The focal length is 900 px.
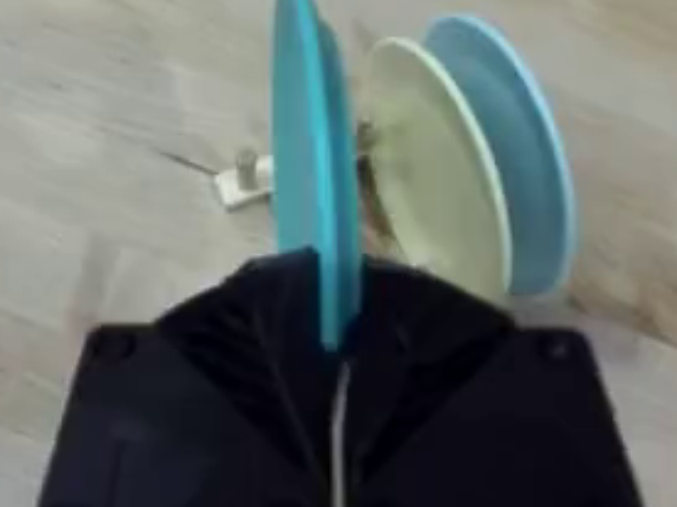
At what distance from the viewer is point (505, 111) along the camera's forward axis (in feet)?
1.03

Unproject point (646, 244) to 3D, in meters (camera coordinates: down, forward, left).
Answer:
(-0.004, 0.420, -0.143)

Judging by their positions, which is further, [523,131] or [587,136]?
[587,136]

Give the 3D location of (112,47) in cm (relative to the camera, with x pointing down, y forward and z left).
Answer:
(-9.5, 41.2, 10.5)

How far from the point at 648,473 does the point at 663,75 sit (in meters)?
0.19

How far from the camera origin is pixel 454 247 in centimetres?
34.9

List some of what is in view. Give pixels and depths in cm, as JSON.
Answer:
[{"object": "cream plate", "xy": [439, 171], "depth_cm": 33.6}, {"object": "light-blue plate", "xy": [520, 143], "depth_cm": 31.0}]

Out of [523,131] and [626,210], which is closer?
[523,131]

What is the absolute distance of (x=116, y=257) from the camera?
401 mm

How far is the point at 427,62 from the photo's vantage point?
1.015 ft

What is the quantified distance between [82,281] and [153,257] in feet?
0.11

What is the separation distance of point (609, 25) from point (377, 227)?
0.497 feet

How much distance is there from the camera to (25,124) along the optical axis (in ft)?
1.33

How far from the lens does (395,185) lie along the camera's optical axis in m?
0.38

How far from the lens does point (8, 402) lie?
390 mm

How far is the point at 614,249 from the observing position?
41.9cm

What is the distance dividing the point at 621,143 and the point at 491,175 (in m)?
0.16
